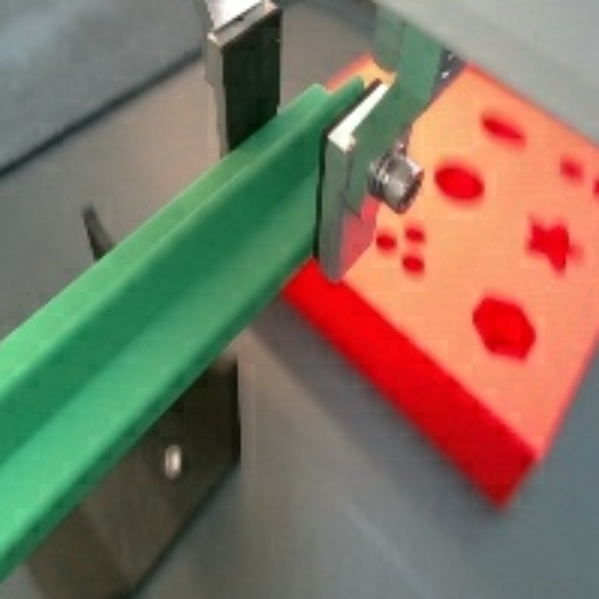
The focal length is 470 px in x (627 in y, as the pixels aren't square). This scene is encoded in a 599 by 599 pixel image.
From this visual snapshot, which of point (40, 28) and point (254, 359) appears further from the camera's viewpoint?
point (40, 28)

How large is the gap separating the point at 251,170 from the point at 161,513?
0.551 ft

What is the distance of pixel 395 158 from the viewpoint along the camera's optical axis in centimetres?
12.5

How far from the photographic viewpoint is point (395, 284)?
0.920ft

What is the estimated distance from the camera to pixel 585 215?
0.324 meters

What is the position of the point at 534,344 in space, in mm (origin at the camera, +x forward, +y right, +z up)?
(265, 129, -19)

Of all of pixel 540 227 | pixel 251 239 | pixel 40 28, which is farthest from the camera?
pixel 40 28

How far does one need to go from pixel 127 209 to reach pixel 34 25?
0.163 metres

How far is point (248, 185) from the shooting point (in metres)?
0.141

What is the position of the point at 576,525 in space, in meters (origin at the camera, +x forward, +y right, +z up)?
(0.268, 0.153, -0.094)

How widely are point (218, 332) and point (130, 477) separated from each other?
0.516 feet

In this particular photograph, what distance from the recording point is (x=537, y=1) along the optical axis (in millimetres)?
62

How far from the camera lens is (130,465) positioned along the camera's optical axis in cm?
25.8

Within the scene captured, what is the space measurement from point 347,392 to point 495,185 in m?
0.152

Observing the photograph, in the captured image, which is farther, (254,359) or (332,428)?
(254,359)

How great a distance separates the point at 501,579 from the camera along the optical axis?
25.1 cm

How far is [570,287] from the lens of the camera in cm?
28.9

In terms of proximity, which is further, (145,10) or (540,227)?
(145,10)

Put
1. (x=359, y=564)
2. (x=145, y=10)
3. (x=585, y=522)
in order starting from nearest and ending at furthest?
(x=359, y=564)
(x=585, y=522)
(x=145, y=10)

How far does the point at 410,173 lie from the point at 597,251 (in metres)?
0.243

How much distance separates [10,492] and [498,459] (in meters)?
0.228

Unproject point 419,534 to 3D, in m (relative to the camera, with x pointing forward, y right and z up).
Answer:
(0.259, 0.065, -0.096)

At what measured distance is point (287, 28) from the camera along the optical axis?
21.06 inches
